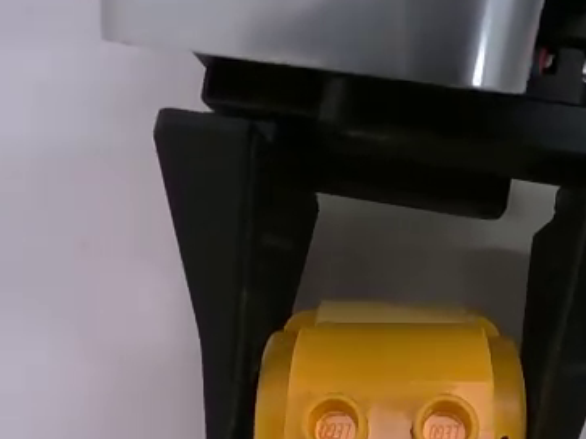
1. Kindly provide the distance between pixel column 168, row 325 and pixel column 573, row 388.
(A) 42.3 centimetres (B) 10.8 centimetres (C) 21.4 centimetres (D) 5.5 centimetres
B
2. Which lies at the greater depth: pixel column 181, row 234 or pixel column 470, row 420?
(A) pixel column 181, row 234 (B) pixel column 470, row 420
A
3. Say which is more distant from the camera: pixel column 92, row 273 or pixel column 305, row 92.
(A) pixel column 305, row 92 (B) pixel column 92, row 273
B
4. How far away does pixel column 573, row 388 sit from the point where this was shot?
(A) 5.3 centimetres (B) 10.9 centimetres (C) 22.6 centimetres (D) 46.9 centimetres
B
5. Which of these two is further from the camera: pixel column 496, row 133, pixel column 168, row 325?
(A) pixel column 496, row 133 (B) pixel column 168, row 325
B
